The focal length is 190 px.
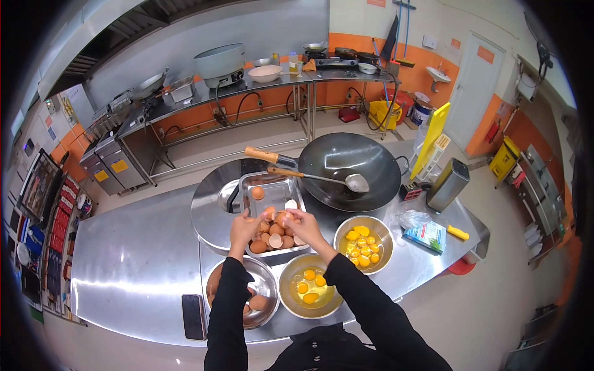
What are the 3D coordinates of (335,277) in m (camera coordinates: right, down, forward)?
(0.091, 0.199, 0.409)

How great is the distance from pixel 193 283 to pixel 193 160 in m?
1.924

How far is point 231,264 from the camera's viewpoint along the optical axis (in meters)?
0.398

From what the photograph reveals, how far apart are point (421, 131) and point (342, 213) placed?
61.9 centimetres

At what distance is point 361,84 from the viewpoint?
7.472 feet

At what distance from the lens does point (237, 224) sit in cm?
47.0

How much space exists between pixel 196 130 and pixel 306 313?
2.651 meters

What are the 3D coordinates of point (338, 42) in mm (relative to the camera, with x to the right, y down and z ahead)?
(475, -1705, 1648)

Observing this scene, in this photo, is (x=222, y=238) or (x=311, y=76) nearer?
(x=222, y=238)

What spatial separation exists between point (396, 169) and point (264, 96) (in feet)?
6.981

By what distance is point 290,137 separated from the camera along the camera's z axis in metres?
2.098

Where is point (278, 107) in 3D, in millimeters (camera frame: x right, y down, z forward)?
(-242, -1128, 2381)

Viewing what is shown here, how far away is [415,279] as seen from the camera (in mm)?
525

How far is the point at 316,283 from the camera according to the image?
54.6 centimetres

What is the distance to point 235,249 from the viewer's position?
0.421 metres

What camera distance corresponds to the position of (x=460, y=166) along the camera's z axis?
528mm

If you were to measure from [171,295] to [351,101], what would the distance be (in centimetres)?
287.7

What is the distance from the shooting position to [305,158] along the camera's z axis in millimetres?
743

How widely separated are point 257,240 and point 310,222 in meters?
0.203
